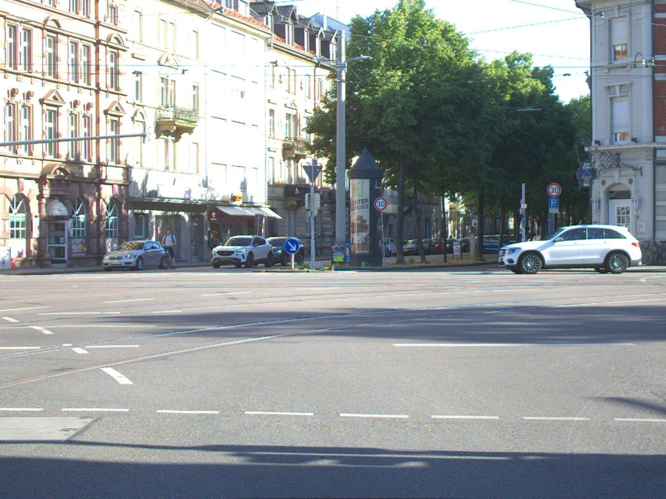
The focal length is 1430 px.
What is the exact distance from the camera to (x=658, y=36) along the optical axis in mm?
57356

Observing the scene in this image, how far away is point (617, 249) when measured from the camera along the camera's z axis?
4627 centimetres

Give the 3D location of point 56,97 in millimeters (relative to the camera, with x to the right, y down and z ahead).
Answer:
(-13162, -7211, 67990)

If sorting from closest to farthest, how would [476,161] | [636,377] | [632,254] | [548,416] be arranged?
[548,416] < [636,377] < [632,254] < [476,161]

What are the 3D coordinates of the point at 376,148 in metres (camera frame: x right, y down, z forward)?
(2.13, -4.95, 70.40)

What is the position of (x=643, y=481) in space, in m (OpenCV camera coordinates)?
(1.85, 1.38, 8.51)

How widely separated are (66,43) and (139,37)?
775cm

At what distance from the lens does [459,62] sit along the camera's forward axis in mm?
70113

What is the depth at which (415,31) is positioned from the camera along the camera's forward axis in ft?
225

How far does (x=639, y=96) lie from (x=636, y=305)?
35619mm

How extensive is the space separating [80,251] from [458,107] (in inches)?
772

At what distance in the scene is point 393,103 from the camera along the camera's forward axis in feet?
223

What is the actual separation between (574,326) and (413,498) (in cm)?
1246

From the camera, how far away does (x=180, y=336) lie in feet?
59.7

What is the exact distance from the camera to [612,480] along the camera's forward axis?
28.0 feet

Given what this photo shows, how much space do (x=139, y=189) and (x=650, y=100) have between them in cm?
2997

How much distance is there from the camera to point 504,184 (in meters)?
79.3

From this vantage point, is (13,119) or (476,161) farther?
(476,161)

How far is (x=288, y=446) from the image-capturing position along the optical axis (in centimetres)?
936

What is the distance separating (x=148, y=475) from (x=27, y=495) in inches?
33.9

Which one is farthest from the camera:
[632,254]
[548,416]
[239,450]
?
[632,254]

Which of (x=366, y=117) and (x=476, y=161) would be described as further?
(x=476, y=161)
